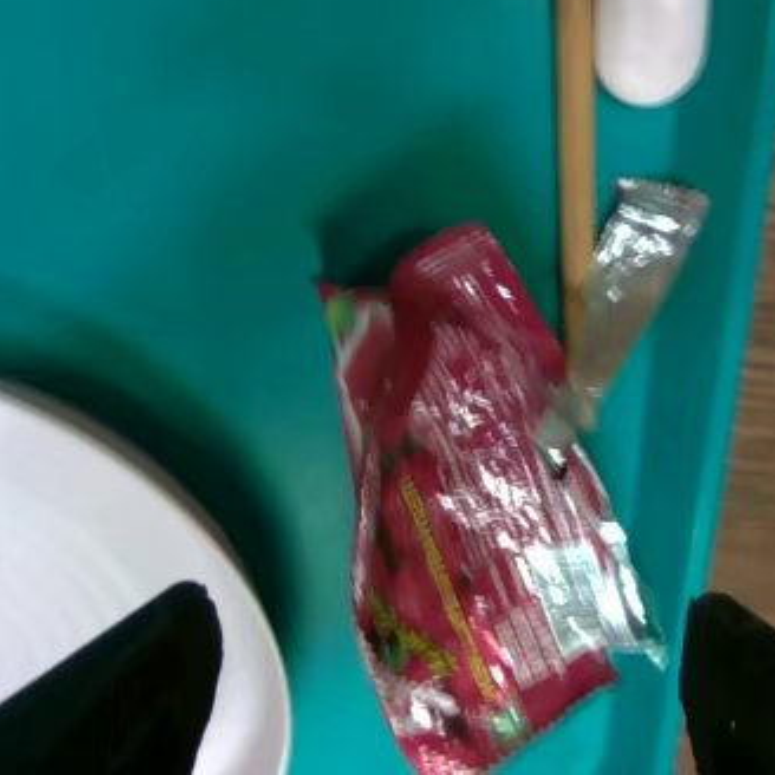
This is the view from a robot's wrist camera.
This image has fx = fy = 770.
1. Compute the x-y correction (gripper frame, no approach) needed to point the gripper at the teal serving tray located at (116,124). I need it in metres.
Left 0.068 m, up 0.045 m
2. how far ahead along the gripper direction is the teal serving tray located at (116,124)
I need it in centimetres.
Approx. 8.9 cm
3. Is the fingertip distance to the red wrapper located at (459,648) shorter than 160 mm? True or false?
True
